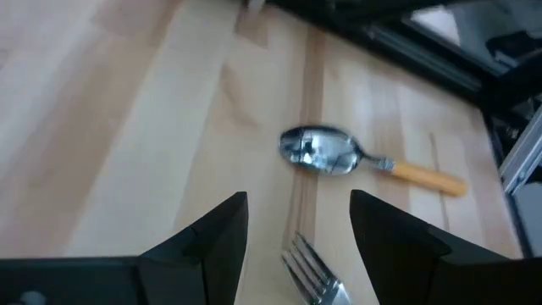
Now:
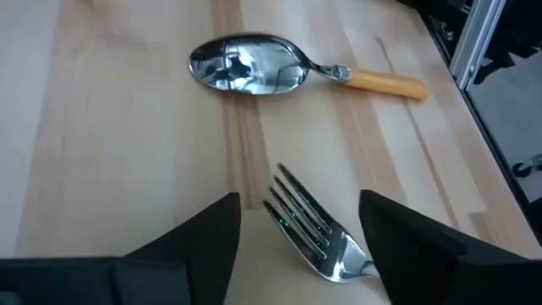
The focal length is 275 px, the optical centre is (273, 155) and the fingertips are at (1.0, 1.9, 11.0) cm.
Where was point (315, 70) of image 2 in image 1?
[367, 159]
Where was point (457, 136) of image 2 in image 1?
[486, 231]
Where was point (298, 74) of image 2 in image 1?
[353, 160]
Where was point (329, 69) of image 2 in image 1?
[378, 160]
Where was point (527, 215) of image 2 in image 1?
out of view
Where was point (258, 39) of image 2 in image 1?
[327, 131]
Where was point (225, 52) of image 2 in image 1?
[302, 137]
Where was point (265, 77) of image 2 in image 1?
[327, 159]
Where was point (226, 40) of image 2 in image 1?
[305, 129]
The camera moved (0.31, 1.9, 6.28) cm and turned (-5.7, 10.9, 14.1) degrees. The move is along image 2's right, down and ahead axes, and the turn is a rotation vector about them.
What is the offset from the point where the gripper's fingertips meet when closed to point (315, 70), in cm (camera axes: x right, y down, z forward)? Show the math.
Match in image 1: (367, 159)
Lens distortion: small
Corrected for the turn = (367, 159) rotated by (5.7, -10.9, -14.1) degrees = (307, 116)
Shift in y = 116 − 70 = 46 px
Pixels from centre = 116 − 155 = -39 px
Depth = (focal length × move down − pixels from centre × move ahead) ÷ shift = (275 × 1.9 − (-39) × 6.28) ÷ 46 = (522.5 − (-244.92)) ÷ 46 = 767.42 ÷ 46 = 16.7 cm
Right of the camera = (x − centre x) × depth ÷ focal length = (315 − 273) × 16.7 ÷ 275 = 2.6 cm
Down from the camera = (y − centre y) × depth ÷ focal length = (70 − 155) × 16.7 ÷ 275 = -5.2 cm
From the fingertips = (right, down, depth) − fingertips = (2.6, -5.2, 16.7) − (1.0, 1.9, 11.0) = (1.6, -7.1, 5.7) cm
Would the fingertips close on that exact spot? no
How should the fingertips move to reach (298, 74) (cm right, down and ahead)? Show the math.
Match in image 1: (353, 160)
Lens distortion: small
Corrected for the turn = (353, 160) rotated by (5.7, -10.9, -14.1) degrees = (295, 120)
Shift in y = 120 − 74 = 46 px
Pixels from centre = 120 − 155 = -35 px
Depth = (focal length × move down − pixels from centre × move ahead) ÷ shift = (275 × 1.9 − (-35) × 6.28) ÷ 46 = (522.5 − (-219.8)) ÷ 46 = 742.3 ÷ 46 = 16.1 cm
Right of the camera = (x − centre x) × depth ÷ focal length = (298 − 273) × 16.1 ÷ 275 = 1.5 cm
Down from the camera = (y − centre y) × depth ÷ focal length = (74 − 155) × 16.1 ÷ 275 = -4.7 cm
From the fingertips = (right, down, depth) − fingertips = (1.5, -4.7, 16.1) − (1.0, 1.9, 11.0) = (0.5, -6.6, 5.1) cm
Would the fingertips close on that exact spot? no
